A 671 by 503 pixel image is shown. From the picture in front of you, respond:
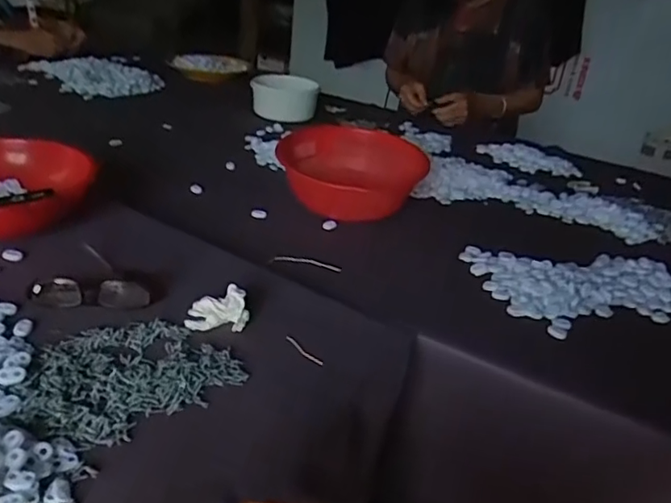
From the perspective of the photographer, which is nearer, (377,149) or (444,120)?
(377,149)

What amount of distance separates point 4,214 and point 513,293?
0.611 m

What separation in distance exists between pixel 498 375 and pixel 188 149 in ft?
2.666

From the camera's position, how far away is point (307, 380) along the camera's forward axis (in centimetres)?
57.7

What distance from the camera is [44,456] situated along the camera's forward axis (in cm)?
43.7

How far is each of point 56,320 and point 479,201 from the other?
741 millimetres

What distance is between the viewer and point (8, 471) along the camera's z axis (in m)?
0.414

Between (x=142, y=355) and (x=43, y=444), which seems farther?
(x=142, y=355)

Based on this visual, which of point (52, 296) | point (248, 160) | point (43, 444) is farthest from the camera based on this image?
point (248, 160)

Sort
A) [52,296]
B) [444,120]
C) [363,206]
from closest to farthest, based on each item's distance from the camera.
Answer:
[52,296] → [363,206] → [444,120]

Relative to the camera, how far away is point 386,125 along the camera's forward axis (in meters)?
1.386

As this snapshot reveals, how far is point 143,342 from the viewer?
1.890 ft

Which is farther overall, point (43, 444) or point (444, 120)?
point (444, 120)

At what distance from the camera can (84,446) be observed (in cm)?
45.5

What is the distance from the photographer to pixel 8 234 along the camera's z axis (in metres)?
0.659

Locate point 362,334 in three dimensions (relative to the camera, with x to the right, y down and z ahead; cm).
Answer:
(3.0, 9.2, 65.1)

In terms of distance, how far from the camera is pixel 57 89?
140.2cm

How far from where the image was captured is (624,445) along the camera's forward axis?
0.591 metres

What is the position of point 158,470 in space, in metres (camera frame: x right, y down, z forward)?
(-0.136, 0.168, 0.448)

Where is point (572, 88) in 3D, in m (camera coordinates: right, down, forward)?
(1.054, -0.727, 2.602)

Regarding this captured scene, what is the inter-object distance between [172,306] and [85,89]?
3.268 feet

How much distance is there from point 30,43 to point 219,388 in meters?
1.444

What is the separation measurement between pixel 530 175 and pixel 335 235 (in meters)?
0.518
